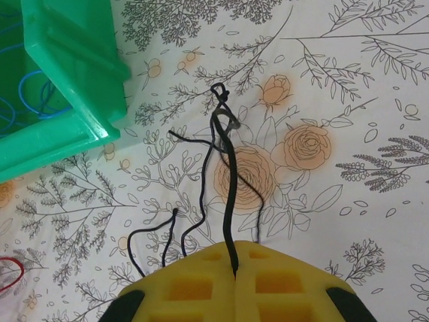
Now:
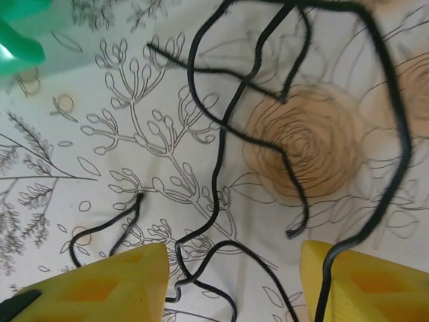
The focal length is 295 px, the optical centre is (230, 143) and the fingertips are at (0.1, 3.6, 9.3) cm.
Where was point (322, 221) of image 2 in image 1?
[258, 223]
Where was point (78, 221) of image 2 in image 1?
[122, 233]
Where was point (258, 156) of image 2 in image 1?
[222, 186]
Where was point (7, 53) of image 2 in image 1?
[106, 132]
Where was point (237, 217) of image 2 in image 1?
[211, 224]
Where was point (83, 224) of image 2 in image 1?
[125, 235]
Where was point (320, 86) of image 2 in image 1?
[250, 146]
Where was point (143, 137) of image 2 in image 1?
[163, 179]
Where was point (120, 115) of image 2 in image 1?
[152, 168]
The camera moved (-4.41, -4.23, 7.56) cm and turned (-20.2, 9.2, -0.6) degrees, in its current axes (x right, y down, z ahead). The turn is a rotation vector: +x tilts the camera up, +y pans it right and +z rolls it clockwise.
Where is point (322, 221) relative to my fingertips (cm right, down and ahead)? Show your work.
Same point in image 1: (258, 223)
Lens distortion: small
Without the rotation = (258, 223) rotated by (20.2, -9.2, 0.6) degrees = (210, 117)
Disparity in x = 210 − 322 = -112 px
Pixels from centre = 210 − 230 = -20 px
Depth = (focal length × move right − pixels from centre × move ahead) / disparity = (295 × (-4.41) − (-20) × 7.56) / (-112) = (-1300.95 − (-151.2)) / (-112) = -1149.75 / (-112) = 10.3 cm
Right of the camera = (x − centre x) × depth / focal length = (322 − 230) × 10.3 / 295 = 3.2 cm
Down from the camera = (y − centre y) × depth / focal length = (221 − 143) × 10.3 / 295 = 2.7 cm
Offset = (right, down, depth) − fingertips = (3.2, 2.7, 10.3) − (0.1, 3.6, 9.3) = (3.1, -0.9, 1.0) cm
If I closed now, would that point be between the fingertips? maybe
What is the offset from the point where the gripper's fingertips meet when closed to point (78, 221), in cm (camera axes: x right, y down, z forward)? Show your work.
Same point in image 1: (122, 233)
Lens distortion: small
Without the rotation = (122, 233) rotated by (20.2, -9.2, 0.6) degrees = (70, 127)
Disparity in y = 127 − 221 = -94 px
Pixels from centre = 127 − 143 = -16 px
Depth = (focal length × move down − pixels from centre × move ahead) / disparity = (295 × (-4.23) − (-16) × 7.56) / (-94) = (-1247.85 − (-120.96)) / (-94) = -1126.89 / (-94) = 12.0 cm
Right of the camera = (x − centre x) × depth / focal length = (78 − 230) × 12.0 / 295 = -6.2 cm
Down from the camera = (y − centre y) × depth / focal length = (221 − 143) × 12.0 / 295 = 3.2 cm
Offset = (right, down, depth) − fingertips = (-6.2, 3.2, 12.0) − (0.1, 3.6, 9.3) = (-6.3, -0.4, 2.7) cm
If I closed now, would that point be between the fingertips? no
